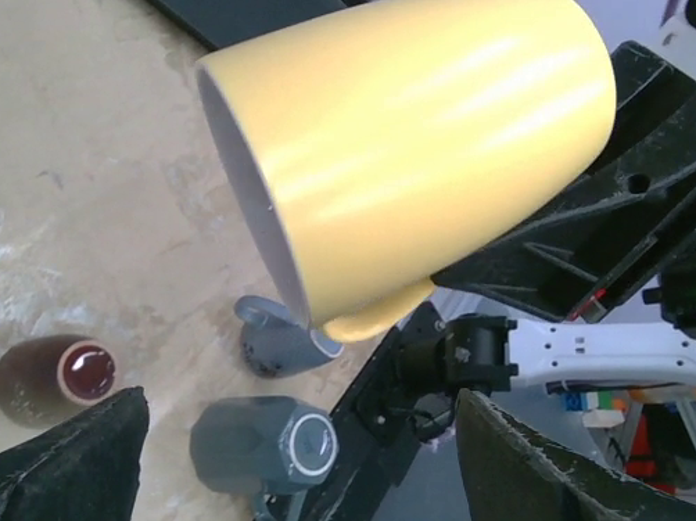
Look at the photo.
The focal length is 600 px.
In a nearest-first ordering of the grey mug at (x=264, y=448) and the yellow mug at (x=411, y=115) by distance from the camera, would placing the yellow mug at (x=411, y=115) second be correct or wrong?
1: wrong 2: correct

1

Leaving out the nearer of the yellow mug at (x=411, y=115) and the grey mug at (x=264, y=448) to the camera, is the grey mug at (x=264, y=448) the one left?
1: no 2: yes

2

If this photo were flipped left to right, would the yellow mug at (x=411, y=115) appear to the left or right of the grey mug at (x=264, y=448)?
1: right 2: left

2

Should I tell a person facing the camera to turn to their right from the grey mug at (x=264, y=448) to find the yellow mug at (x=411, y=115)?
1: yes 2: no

2

